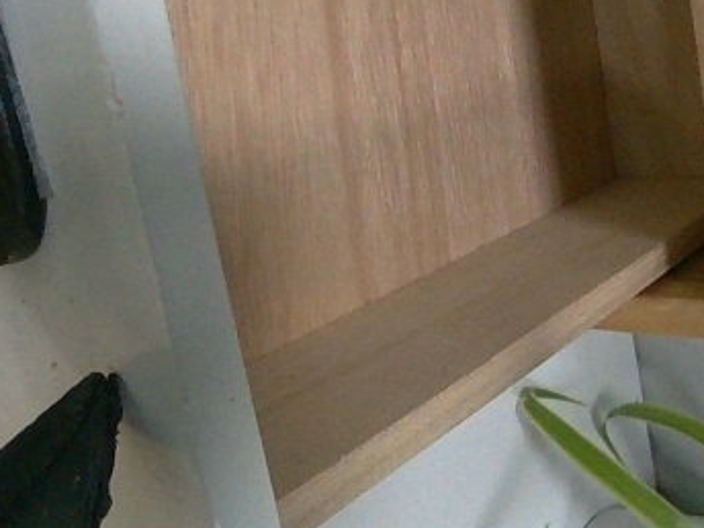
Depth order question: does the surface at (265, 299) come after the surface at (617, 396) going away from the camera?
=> Nope
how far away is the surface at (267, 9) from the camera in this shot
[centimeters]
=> 17.9 cm
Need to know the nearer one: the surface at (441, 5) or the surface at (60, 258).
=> The surface at (60, 258)
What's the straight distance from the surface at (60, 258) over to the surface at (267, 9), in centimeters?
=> 9.5 cm
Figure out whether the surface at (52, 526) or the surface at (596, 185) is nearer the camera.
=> The surface at (52, 526)
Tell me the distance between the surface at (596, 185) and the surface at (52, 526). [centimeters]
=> 23.7 cm
